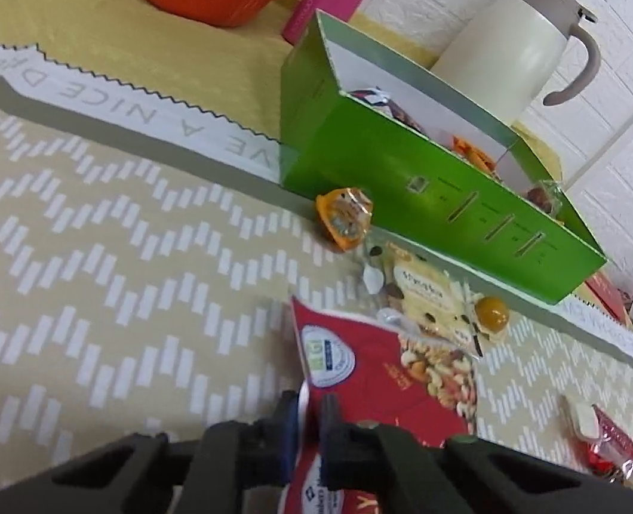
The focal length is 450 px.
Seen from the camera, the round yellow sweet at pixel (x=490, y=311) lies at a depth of 27.4 cm.
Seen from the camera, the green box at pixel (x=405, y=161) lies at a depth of 25.5 cm.
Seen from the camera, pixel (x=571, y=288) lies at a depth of 35.3 cm.
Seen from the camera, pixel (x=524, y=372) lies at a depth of 27.4 cm.
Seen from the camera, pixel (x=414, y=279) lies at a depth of 24.7 cm.
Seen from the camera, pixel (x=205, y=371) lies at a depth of 16.0 cm.
